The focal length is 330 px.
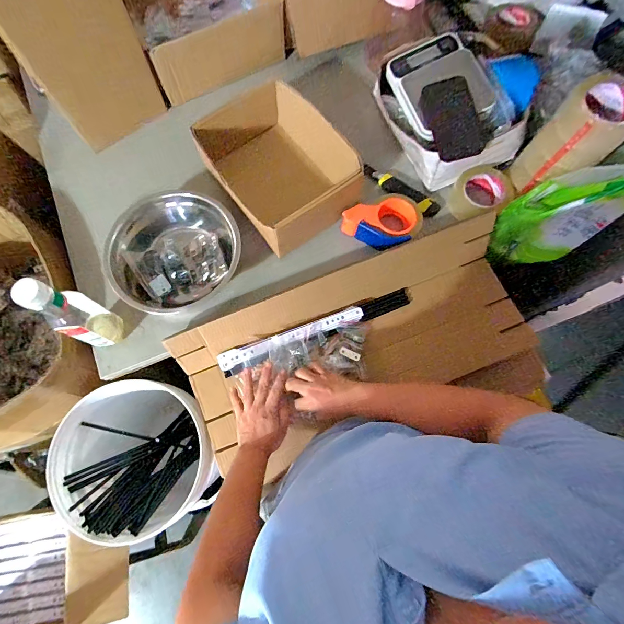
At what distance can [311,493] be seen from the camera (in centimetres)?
31.0

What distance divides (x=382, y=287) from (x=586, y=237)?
432 millimetres

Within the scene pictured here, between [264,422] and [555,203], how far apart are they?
2.221 ft

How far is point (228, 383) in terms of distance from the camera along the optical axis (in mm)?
637

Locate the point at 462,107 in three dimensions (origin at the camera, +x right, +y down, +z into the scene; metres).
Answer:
(0.270, -0.366, 0.650)

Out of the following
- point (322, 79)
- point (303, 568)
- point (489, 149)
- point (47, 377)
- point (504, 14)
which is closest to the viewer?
point (303, 568)

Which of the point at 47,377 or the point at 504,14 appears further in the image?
the point at 504,14

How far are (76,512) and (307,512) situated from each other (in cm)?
57.1

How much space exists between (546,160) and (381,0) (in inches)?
19.41

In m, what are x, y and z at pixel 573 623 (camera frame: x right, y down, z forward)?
(0.127, 0.154, 0.157)

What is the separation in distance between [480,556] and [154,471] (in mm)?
726

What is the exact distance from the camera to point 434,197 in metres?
0.750

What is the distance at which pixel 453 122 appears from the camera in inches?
25.70

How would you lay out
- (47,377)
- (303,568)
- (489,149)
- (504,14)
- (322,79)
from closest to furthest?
(303,568)
(47,377)
(489,149)
(322,79)
(504,14)

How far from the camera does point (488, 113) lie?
0.704 metres

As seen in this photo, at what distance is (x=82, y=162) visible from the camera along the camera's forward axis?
0.740 m

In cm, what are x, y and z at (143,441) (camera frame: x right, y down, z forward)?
(-40.8, 31.7, 73.6)

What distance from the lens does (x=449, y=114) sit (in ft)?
2.162

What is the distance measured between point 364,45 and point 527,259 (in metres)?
0.637

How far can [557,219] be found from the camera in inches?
30.35

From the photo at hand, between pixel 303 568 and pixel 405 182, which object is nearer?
pixel 303 568

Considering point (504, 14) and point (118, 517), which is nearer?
point (118, 517)

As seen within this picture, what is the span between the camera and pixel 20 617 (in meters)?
0.639
